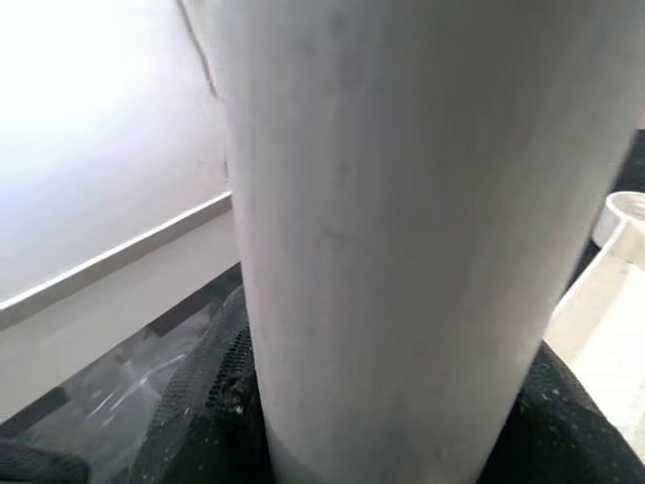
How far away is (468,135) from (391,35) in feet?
0.042

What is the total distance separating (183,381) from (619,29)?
2.68 inches

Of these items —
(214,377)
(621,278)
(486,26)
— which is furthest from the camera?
(621,278)

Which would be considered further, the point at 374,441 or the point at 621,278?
the point at 621,278

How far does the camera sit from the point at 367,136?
45 mm

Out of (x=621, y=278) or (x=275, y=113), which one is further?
(x=621, y=278)

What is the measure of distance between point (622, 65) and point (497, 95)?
0.043ft

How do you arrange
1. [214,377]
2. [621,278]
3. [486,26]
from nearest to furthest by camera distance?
1. [486,26]
2. [214,377]
3. [621,278]

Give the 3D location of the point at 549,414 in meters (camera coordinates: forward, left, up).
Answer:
(0.059, -0.033, -0.025)

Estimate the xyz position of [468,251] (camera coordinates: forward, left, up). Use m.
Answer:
(0.049, -0.018, -0.001)

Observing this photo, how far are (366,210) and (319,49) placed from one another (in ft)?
0.059

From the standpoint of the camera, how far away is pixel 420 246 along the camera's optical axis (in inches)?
1.93

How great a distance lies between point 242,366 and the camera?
0.207 ft

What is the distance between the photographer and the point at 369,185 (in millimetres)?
47

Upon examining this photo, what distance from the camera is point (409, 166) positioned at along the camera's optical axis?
45 mm

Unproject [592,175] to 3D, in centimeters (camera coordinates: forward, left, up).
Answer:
(4.8, -3.2, 0.8)

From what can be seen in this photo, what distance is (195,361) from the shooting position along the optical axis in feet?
0.213

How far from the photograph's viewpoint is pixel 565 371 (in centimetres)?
6.4

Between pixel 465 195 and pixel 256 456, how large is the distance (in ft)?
0.161

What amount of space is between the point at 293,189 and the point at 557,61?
31mm

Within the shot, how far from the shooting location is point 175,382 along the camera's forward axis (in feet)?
0.206

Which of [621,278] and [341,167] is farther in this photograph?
[621,278]

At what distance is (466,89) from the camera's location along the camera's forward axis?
0.041 metres
